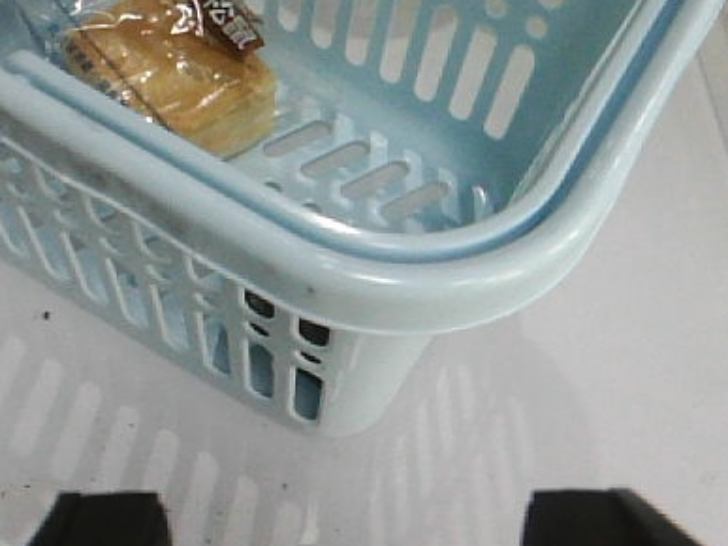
Order the point at 66,385 and the point at 51,213 by distance to the camera: which is closest? -> point at 51,213
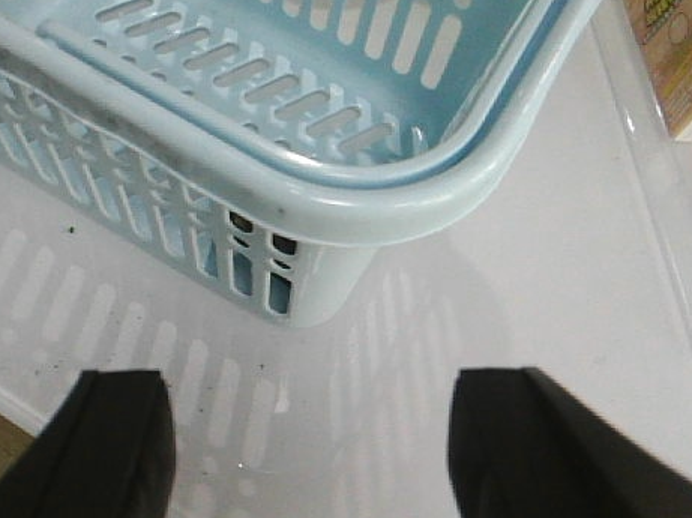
Order the point at 637,152 and the point at 503,126 by distance to the camera: which is closest? -> point at 503,126
